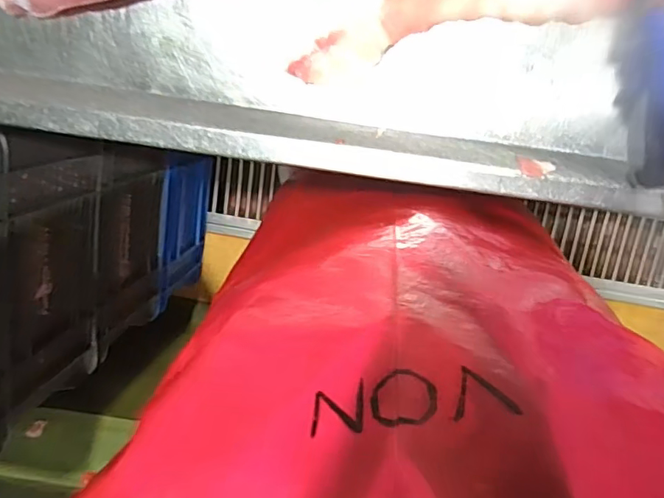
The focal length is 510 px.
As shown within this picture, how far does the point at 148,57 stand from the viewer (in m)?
0.53

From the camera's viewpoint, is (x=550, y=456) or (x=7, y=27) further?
(x=7, y=27)

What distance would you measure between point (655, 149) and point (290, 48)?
1.174ft

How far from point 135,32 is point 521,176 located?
0.41 meters

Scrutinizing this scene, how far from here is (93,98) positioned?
0.55 meters

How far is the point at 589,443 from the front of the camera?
19.6 cm

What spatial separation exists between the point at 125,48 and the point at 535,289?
18.03 inches

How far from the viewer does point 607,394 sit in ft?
0.71

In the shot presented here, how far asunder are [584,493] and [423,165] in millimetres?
359

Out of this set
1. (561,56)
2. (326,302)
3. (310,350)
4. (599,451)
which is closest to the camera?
(599,451)

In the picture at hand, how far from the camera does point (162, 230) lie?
1.20m

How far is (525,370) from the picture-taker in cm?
23.2

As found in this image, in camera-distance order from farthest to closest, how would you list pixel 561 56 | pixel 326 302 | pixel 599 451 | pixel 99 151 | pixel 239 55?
1. pixel 99 151
2. pixel 239 55
3. pixel 561 56
4. pixel 326 302
5. pixel 599 451

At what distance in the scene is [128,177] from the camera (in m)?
1.07

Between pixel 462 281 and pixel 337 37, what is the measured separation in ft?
0.96

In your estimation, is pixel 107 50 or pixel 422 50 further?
pixel 107 50

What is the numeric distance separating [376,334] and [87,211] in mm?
791

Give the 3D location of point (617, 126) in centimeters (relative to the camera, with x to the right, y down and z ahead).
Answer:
(28.6, -12.3, 46.7)

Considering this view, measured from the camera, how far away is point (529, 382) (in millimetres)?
225

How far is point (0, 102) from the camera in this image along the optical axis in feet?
1.77

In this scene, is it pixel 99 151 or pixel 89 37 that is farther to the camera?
pixel 99 151

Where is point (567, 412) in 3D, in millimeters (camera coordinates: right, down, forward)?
(100, 69, 209)

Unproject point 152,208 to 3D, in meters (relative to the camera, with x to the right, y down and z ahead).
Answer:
(-0.374, -0.092, 1.147)
